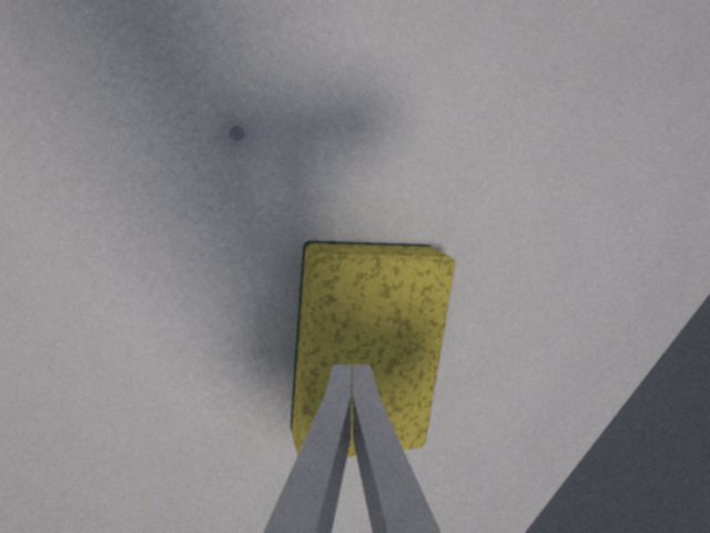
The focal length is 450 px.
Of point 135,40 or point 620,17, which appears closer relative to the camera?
point 135,40

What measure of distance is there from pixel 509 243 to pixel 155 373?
0.692 ft

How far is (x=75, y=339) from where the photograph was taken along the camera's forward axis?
21.1 centimetres

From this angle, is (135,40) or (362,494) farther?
(362,494)

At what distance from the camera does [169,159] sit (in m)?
0.201

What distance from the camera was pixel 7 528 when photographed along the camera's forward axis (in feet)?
0.743

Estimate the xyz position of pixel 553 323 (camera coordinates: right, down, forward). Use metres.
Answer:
(0.132, 0.038, 0.299)

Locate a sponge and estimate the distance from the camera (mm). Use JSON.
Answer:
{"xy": [372, 327], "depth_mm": 222}

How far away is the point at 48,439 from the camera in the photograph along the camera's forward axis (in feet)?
0.722

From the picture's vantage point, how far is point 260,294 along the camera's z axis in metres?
0.232

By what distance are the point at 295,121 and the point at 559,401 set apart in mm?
265

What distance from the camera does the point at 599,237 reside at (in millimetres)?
289

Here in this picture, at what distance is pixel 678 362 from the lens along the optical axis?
4.348 ft

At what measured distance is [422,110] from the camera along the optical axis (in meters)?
0.230

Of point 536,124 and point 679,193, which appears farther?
point 679,193

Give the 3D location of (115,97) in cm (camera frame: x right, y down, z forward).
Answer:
(-10.1, -7.1, 18.8)

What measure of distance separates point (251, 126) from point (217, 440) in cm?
16.9

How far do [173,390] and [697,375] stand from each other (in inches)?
64.48
